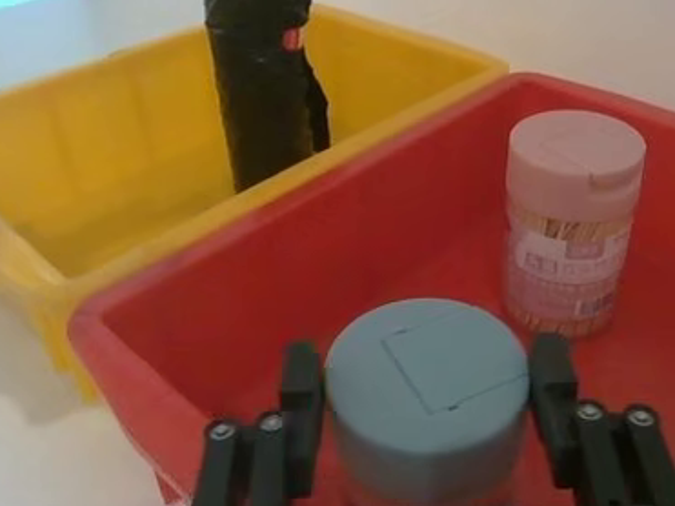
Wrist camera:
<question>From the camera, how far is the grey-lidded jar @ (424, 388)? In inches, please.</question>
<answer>6.4 inches.</answer>
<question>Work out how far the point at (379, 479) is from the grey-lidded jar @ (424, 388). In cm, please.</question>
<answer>2.2 centimetres.</answer>
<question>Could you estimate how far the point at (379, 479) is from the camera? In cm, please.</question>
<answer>15.9 centimetres.</answer>
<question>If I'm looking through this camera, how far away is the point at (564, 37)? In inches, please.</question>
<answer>16.2 inches.</answer>
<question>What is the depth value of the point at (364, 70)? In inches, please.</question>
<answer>15.9 inches.</answer>
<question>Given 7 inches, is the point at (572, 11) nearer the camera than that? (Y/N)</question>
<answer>N.</answer>
